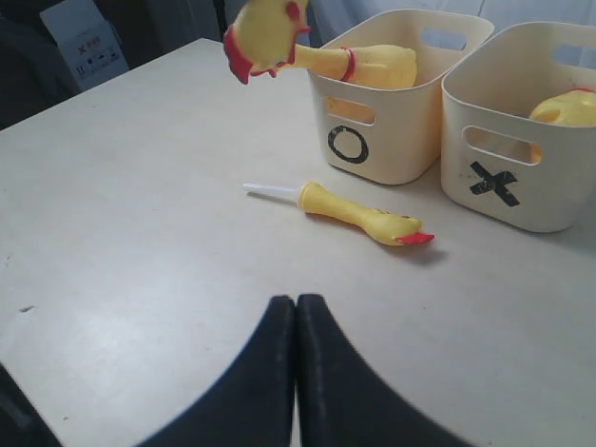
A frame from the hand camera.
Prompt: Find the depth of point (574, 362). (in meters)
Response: 0.409 meters

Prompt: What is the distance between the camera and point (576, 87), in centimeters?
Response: 61.6 centimeters

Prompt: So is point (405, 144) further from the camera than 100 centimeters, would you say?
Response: no

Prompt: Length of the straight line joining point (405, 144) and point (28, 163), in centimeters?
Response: 61.8 centimeters

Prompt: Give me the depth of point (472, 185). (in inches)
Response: 21.0 inches

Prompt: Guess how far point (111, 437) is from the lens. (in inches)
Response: 16.2 inches

